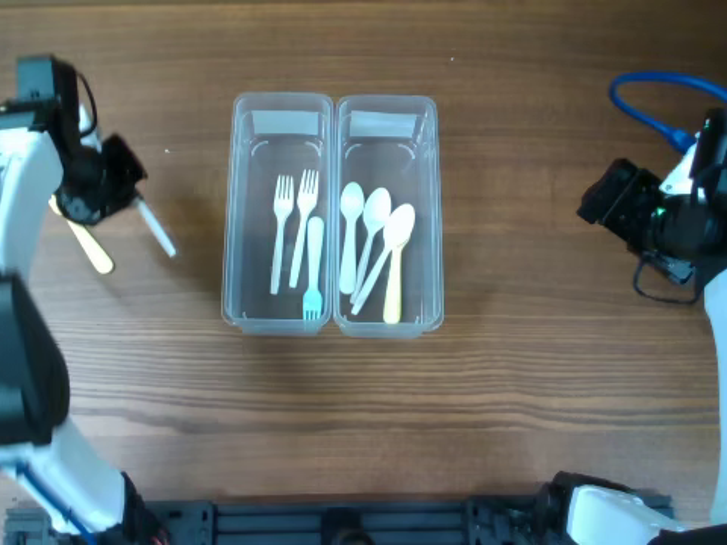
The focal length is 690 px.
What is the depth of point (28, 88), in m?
0.673
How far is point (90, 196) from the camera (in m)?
0.752
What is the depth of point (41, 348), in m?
0.484
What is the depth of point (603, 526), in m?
0.612
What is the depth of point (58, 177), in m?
0.608
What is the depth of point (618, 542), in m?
0.574
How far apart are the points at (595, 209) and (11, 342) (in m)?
0.540
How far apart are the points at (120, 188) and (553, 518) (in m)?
0.584
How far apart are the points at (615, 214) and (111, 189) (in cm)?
52.6
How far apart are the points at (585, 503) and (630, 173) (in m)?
0.320
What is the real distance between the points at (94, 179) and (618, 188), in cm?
53.4
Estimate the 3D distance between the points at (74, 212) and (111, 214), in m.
0.040
